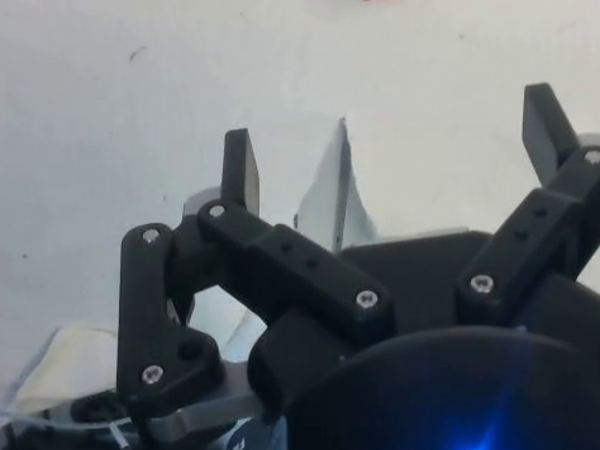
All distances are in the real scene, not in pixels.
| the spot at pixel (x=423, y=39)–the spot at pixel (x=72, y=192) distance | 11.4 inches |
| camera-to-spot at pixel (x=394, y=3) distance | 20.6 inches |
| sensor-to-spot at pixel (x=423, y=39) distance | 21.3 inches |
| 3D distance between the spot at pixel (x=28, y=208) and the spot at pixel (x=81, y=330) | 5.6 inches |
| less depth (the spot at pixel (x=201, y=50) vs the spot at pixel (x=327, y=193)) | the spot at pixel (x=201, y=50) |
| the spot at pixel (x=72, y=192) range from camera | 23.6 inches |
